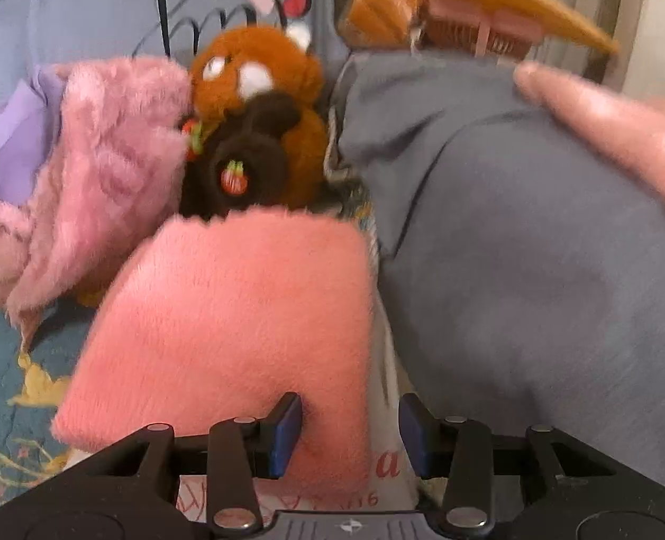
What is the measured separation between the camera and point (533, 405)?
0.425 feet

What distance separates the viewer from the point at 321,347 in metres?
0.17

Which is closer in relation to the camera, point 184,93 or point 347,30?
point 184,93

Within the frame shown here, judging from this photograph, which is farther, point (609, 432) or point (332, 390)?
point (332, 390)

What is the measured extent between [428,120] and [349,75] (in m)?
0.19

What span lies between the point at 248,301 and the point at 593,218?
162 millimetres

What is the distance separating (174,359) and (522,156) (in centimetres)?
20.1

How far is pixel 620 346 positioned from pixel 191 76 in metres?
0.43

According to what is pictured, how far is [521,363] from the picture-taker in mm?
144

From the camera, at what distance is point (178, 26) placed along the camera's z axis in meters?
0.43

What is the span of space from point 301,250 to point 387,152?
12.7 cm

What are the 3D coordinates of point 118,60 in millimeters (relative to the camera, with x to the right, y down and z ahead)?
(-229, -230, 333)

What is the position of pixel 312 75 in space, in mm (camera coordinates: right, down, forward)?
(-23, -206, 380)

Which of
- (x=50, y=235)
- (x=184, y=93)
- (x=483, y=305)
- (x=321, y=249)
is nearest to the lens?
(x=483, y=305)

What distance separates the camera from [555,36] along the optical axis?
1.429 feet

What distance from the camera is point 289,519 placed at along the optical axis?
0.05 m

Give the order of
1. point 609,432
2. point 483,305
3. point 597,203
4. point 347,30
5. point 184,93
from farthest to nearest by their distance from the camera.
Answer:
point 347,30, point 184,93, point 483,305, point 597,203, point 609,432

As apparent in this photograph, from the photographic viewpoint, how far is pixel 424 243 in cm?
25.4

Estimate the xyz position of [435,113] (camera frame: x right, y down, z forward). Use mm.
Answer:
(71, -113, 258)

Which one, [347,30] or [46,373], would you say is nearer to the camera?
[46,373]

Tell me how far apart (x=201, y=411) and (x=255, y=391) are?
2.4 cm

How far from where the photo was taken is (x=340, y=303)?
0.20 meters

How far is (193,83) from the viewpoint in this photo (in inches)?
14.58
